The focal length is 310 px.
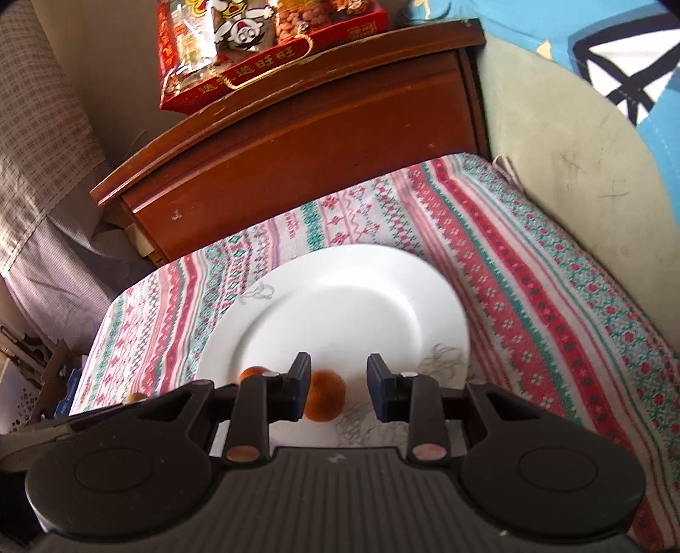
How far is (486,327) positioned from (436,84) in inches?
9.83

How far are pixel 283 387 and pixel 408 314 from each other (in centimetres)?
12.9

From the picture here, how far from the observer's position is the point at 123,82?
1.758 feet

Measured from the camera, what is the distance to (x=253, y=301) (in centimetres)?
27.9

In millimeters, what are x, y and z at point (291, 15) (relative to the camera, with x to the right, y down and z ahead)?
(-66, -400, 339)

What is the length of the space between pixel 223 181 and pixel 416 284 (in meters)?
0.251

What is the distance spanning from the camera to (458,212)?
272mm

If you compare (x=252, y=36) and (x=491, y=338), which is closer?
(x=491, y=338)

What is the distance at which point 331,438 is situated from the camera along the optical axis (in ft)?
0.560

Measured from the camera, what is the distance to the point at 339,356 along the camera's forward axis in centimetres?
21.5

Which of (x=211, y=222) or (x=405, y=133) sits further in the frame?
(x=211, y=222)

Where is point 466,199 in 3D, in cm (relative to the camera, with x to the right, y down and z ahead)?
(12.7, -8.4, 28.1)

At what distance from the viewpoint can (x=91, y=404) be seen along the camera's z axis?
0.918ft

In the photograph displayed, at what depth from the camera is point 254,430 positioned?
6.6 centimetres

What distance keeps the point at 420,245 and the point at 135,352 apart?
13.33 inches

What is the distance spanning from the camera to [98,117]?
570 mm

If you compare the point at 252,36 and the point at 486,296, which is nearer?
the point at 486,296

